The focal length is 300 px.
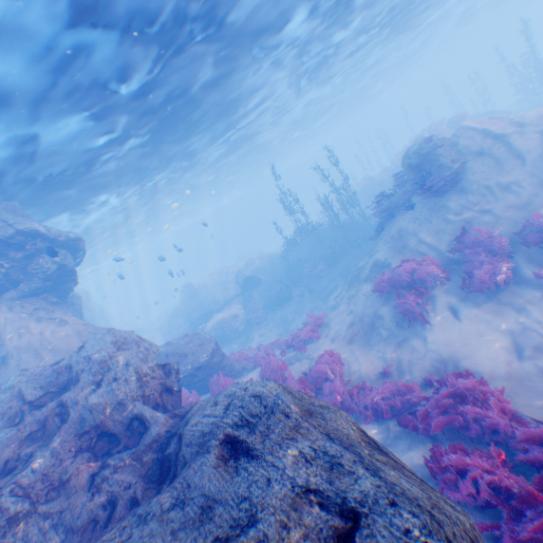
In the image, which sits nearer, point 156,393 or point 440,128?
point 156,393

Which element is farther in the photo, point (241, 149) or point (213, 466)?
point (241, 149)

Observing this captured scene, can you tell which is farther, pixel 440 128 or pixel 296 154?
pixel 296 154

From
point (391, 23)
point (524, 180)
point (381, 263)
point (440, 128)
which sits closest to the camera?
point (524, 180)

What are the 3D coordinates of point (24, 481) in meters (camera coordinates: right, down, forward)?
(-4.86, 4.12, 5.99)

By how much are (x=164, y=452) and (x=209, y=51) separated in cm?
1447

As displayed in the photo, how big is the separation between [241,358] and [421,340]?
9.02 meters

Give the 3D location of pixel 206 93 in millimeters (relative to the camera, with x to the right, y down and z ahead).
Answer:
(-3479, -9506, 15907)

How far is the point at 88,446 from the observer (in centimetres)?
688

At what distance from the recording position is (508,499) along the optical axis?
4.55m

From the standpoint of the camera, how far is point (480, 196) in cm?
1181

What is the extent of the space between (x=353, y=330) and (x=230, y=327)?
1309 cm

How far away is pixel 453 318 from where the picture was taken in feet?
31.6

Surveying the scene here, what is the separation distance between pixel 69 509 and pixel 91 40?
38.7ft

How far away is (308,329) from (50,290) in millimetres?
12764

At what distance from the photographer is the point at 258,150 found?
3769 cm

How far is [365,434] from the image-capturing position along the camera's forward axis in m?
4.33

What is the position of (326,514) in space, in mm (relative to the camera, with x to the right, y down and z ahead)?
(525, 2349, 3007)

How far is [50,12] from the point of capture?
7.31m

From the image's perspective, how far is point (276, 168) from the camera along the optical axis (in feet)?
222

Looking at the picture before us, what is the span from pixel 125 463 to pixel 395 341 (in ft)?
27.6

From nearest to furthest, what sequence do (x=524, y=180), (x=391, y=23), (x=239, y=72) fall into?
(x=524, y=180) → (x=239, y=72) → (x=391, y=23)

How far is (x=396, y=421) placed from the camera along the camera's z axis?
7.83 meters
